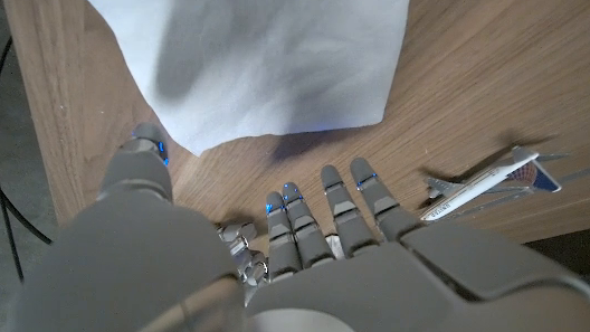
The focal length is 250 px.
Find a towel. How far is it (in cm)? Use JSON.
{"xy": [269, 64], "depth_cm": 14.5}
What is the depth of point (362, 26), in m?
0.127
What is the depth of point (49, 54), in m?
0.141
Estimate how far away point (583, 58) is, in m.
0.150
